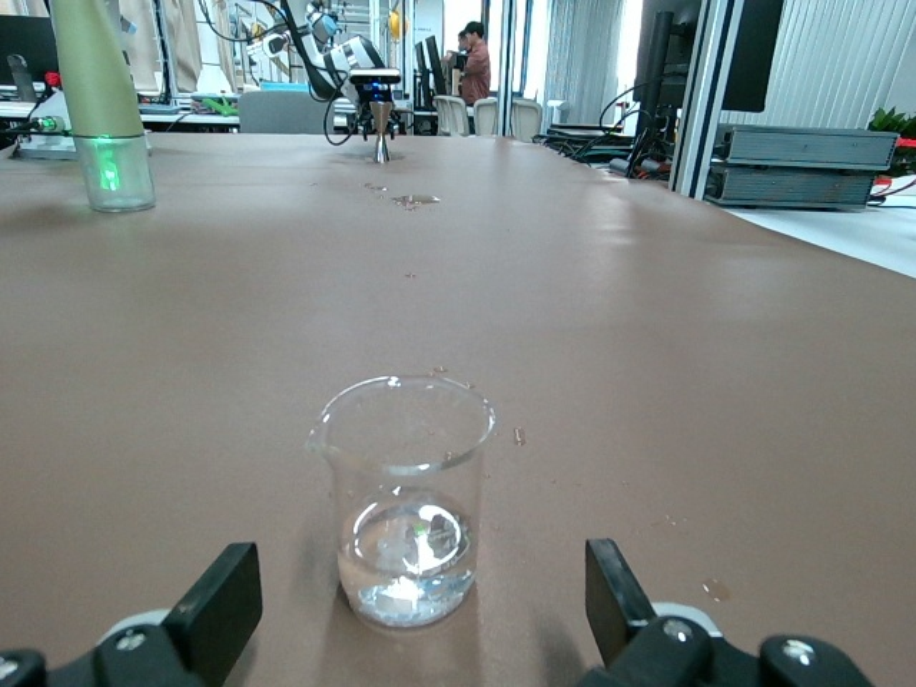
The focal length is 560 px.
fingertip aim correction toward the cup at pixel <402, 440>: left by 0.014 m, up by 0.008 m
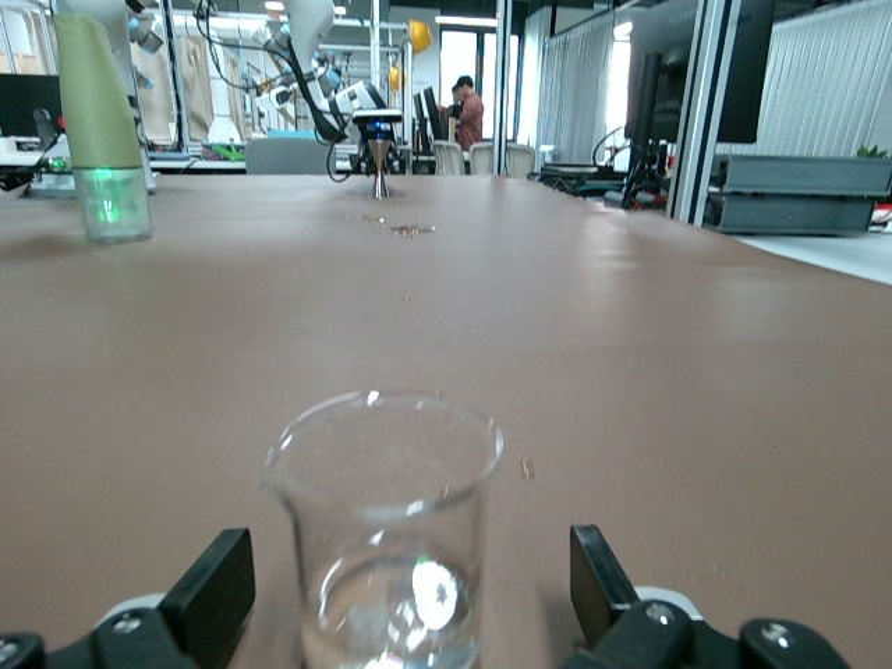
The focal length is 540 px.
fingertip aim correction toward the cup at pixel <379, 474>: left by 0.016 m, up by 0.001 m
